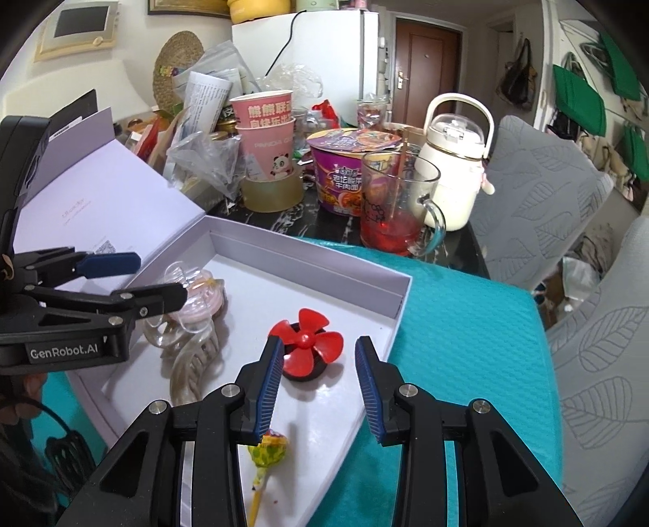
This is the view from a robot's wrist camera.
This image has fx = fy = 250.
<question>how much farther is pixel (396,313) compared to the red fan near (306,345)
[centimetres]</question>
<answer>approximately 4.1 cm</answer>
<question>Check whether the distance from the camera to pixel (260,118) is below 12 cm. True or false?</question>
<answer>false</answer>
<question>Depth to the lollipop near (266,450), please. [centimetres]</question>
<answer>approximately 12.4 cm</answer>
